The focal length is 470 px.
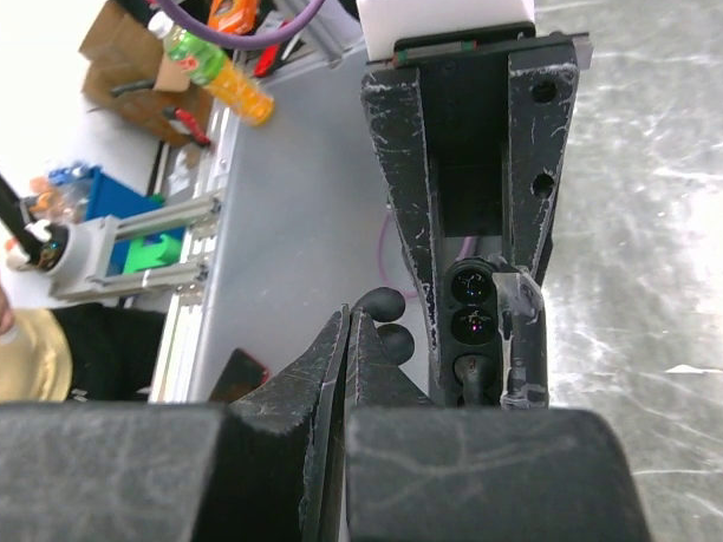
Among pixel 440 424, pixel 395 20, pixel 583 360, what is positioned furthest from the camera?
pixel 583 360

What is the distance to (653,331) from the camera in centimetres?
41.2

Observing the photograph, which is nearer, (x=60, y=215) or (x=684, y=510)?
(x=684, y=510)

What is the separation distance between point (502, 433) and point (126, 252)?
99.3 centimetres

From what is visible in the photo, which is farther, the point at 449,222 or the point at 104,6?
the point at 104,6

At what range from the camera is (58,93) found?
203.9 cm

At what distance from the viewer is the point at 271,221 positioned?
0.717m

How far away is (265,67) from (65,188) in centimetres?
132.1

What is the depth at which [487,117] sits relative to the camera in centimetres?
17.2

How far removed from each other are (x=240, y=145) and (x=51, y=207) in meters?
1.259

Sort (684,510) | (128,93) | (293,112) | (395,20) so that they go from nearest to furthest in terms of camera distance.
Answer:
(395,20)
(684,510)
(293,112)
(128,93)

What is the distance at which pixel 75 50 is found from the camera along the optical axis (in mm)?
2123

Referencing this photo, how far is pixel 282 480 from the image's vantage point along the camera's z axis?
0.052 meters

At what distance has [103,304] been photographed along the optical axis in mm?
1075

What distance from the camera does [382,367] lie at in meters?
0.097

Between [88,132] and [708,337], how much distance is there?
8.001 ft

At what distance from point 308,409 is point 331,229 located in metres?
0.577

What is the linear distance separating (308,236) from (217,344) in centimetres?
21.0

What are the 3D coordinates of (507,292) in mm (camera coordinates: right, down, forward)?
(47, 7, 149)

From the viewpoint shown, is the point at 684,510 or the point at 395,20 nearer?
the point at 395,20

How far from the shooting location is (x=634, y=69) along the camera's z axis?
1.640ft

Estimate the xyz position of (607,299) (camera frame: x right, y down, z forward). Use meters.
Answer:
(0.237, 0.027, 0.441)

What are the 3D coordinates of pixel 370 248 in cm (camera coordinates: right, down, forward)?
(1.2, -2.9, 60.2)
